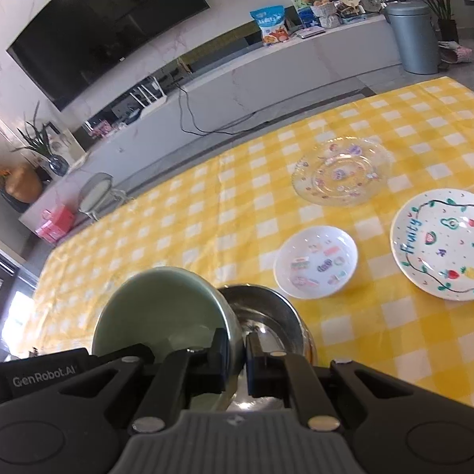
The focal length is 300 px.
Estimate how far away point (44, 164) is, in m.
1.978
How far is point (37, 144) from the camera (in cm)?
176.9
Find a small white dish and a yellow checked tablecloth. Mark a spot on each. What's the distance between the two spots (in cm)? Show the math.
Small white dish: at (315, 263), depth ~ 33.5 cm
Yellow checked tablecloth: at (441, 358), depth ~ 21.3 cm
Offset across the image ~ 12.7 cm
Depth offset = 33.5 - 21.3 = 12.2 cm
Total distance = sqrt(offset across the image**2 + depth offset**2) = sqrt(12.7**2 + 12.2**2) = 17.6 cm
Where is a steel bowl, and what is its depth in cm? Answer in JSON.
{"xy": [266, 314], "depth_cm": 22.4}
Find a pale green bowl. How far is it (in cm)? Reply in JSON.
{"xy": [162, 314], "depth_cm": 16.8}
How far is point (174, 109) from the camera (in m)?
1.549
